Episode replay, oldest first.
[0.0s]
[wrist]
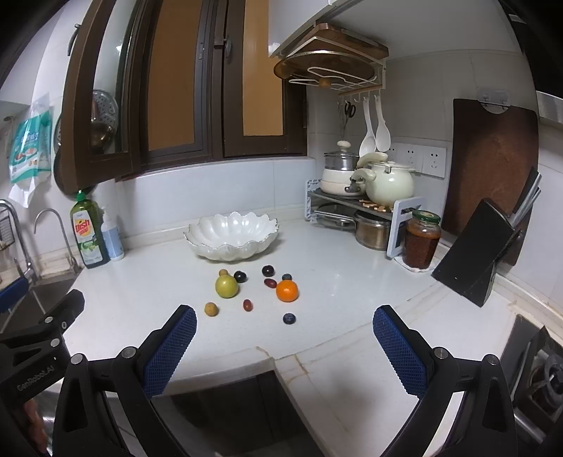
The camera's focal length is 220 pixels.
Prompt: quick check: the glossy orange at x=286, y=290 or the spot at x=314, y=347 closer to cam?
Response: spot at x=314, y=347

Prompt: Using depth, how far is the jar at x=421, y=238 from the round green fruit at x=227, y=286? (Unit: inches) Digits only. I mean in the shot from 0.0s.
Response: 18.7

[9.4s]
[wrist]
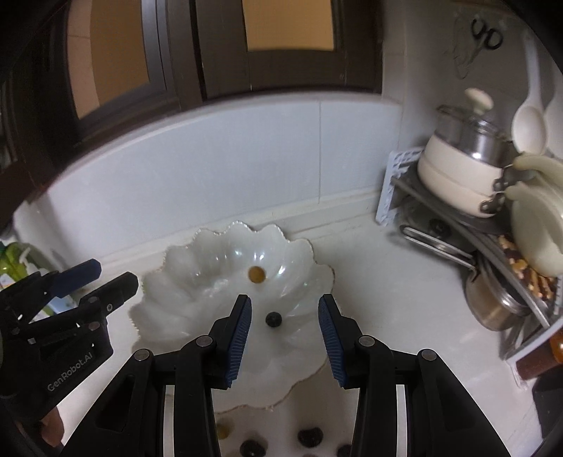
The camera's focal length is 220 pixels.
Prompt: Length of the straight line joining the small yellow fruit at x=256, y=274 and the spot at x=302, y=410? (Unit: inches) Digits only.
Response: 8.4

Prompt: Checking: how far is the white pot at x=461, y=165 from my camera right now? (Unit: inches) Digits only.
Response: 8.5

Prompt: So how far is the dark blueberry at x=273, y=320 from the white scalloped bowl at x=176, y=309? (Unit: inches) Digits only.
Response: 6.2

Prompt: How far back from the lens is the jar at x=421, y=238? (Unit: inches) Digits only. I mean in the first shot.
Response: 18.6

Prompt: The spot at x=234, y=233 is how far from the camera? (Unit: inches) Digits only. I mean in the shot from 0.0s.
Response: 28.5

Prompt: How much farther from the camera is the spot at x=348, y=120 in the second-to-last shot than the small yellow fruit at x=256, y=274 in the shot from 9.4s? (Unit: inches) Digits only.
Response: 13.6

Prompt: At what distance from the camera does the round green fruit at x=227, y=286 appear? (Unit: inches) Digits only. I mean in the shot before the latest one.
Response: 16.5

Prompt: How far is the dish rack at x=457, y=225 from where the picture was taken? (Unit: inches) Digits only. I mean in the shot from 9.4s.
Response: 9.4

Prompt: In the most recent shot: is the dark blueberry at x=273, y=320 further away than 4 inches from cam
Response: Yes.

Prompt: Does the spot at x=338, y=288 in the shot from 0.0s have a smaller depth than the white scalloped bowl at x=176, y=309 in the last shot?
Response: No.

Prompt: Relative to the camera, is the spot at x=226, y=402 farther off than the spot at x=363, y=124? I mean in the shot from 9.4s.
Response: No.

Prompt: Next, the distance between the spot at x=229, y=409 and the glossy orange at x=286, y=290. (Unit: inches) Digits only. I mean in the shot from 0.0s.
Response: 10.0

